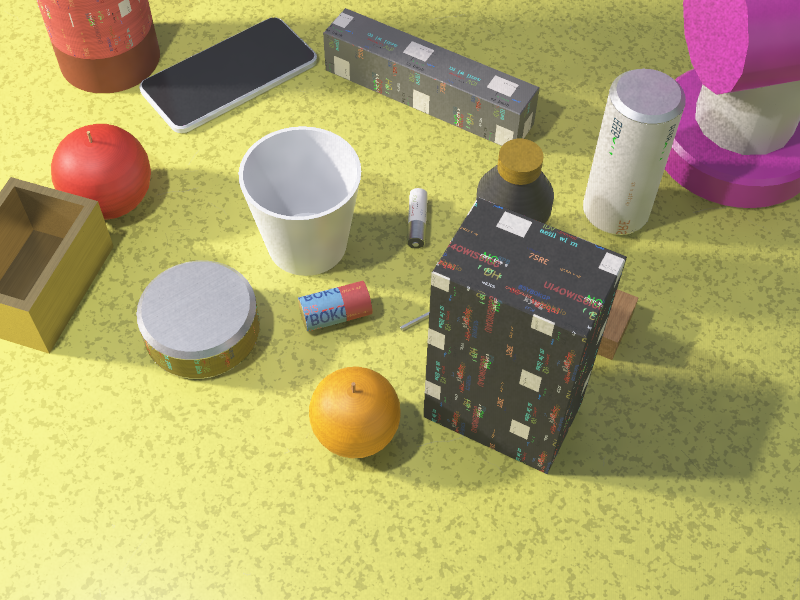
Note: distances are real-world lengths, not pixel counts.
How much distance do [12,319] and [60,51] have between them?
26.7 cm

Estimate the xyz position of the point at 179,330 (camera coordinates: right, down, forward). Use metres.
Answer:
(-0.155, 0.021, 0.762)

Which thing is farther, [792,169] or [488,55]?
[488,55]

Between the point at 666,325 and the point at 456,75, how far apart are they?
0.874 ft

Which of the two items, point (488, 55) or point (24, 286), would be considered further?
point (488, 55)

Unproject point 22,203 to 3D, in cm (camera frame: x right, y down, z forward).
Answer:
(-28.6, -7.3, 82.3)

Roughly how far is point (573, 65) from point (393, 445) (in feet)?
1.33

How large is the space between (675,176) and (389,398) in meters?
0.33

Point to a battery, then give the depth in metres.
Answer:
[417, 218], 0.846 metres

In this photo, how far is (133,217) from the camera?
0.86 metres

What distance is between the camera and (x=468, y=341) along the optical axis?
2.155 ft

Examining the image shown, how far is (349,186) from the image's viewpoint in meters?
0.81

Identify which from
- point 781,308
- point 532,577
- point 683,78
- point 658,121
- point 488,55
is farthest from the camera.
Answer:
point 488,55

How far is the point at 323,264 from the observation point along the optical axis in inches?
32.37

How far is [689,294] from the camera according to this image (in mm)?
826

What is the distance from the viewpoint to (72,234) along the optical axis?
78.2cm

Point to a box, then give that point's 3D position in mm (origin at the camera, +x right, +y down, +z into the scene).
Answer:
(430, 78), at (25, -182, 891)

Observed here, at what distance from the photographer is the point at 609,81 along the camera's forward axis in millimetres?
951

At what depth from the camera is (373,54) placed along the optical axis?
0.91 metres
